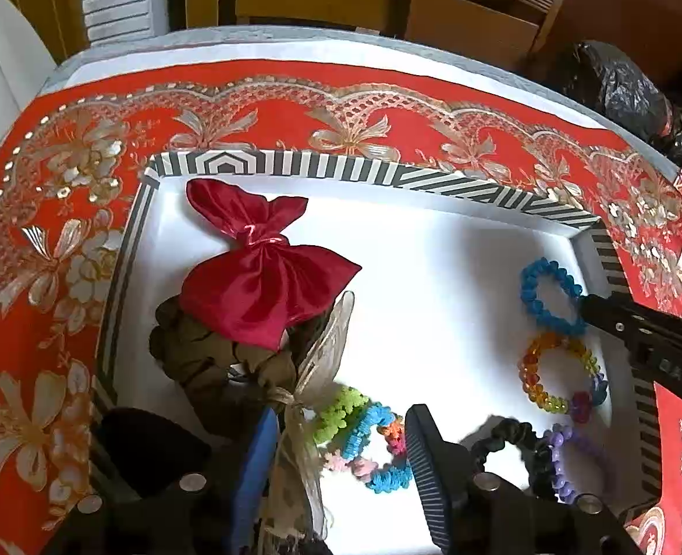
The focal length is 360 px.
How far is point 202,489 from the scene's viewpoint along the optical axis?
0.07 metres

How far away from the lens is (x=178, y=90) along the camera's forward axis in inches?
10.21

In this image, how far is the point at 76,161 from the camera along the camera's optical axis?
0.21 m

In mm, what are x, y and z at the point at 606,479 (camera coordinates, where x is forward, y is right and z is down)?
(166, 185, 132)

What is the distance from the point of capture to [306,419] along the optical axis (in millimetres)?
153

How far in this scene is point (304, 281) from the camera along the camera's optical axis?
159 millimetres

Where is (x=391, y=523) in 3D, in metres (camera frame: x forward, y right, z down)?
(0.141, 0.025, 0.117)

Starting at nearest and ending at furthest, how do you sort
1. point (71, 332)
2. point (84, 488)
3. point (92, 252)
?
point (84, 488) → point (71, 332) → point (92, 252)

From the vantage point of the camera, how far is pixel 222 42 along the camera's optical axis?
0.31m

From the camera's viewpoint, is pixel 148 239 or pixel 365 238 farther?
pixel 365 238

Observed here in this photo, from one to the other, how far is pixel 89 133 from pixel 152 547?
29.9 centimetres

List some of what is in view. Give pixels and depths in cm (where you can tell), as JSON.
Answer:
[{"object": "red tablecloth", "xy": [22, 292]}, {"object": "black scrunchie", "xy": [517, 449], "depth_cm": 16.9}, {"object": "multicolored bracelet", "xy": [364, 442]}, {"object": "striped tray", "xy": [370, 170], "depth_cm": 20.2}, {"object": "red bow", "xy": [266, 286], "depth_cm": 14.7}]

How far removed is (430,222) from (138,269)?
0.582 ft

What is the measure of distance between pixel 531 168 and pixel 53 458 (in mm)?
423

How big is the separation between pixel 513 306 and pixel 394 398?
0.340ft

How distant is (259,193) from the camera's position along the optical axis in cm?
21.1

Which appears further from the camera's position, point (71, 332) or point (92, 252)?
point (92, 252)

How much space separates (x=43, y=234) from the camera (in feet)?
0.58
